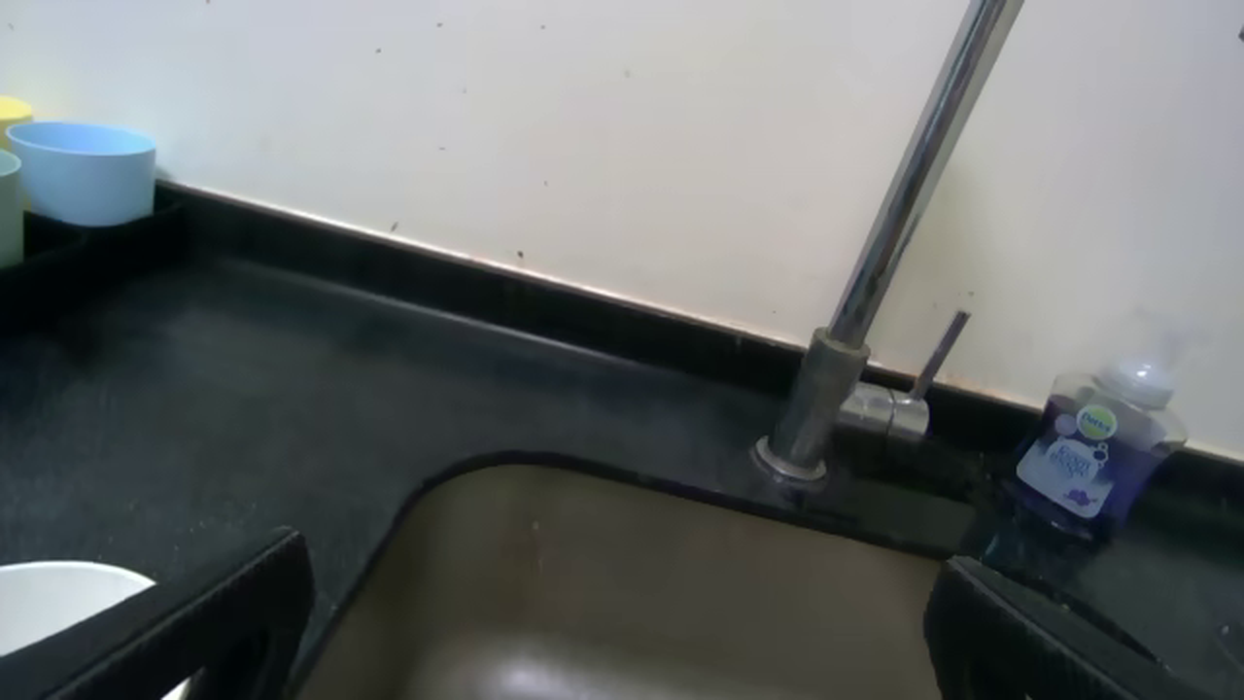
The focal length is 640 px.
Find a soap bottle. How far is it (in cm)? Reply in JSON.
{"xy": [1095, 450], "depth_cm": 42.7}
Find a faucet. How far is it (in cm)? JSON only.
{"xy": [830, 399], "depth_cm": 38.5}
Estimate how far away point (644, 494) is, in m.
0.37
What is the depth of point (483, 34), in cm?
42.1
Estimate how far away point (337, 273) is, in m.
0.49
